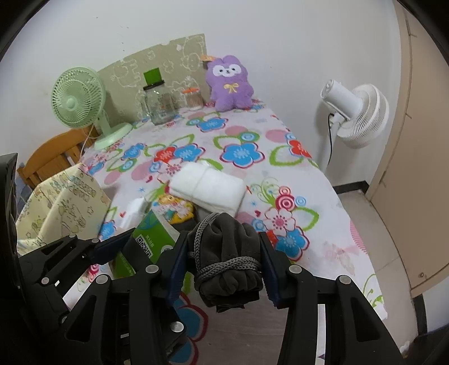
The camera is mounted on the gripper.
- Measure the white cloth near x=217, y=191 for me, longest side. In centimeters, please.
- 8.9 centimeters
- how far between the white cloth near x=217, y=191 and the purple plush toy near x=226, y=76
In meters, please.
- 0.425 meters
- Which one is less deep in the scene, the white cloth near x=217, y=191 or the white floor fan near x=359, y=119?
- The white cloth
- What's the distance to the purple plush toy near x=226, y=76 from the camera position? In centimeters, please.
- 44.3 centimeters
